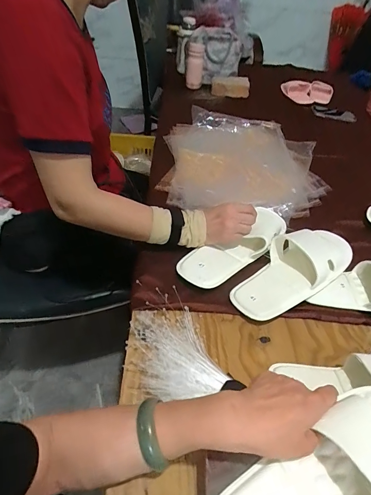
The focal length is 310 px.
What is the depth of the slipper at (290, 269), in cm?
55.1
